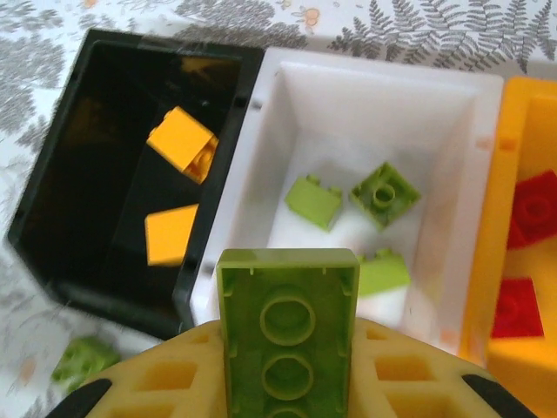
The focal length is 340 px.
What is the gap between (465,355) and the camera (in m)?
0.14

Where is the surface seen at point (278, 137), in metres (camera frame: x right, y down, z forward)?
(-0.001, -0.044, 0.207)

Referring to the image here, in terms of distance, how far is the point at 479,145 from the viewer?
0.15m

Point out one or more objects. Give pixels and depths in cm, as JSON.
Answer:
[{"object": "green lego", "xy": [287, 305], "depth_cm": 7.7}, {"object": "black bin", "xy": [52, 218], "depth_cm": 20.9}, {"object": "white bin", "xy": [348, 104], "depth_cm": 20.1}]

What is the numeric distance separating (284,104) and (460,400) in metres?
0.17

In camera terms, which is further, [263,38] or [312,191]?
[263,38]

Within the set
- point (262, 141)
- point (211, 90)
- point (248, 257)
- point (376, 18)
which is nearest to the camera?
point (248, 257)

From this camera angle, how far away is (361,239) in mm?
230

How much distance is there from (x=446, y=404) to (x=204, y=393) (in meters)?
0.04

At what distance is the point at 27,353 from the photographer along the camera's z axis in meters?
0.26

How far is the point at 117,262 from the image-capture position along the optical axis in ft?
0.85

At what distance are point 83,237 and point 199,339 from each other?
196 millimetres

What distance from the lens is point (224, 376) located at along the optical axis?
77mm

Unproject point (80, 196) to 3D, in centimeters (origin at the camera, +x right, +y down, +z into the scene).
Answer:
(-13.4, -0.8, 22.6)

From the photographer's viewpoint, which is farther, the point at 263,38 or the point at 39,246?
the point at 263,38

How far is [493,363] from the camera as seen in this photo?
0.20m

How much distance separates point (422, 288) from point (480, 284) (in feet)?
0.14

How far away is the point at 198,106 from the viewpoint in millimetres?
265
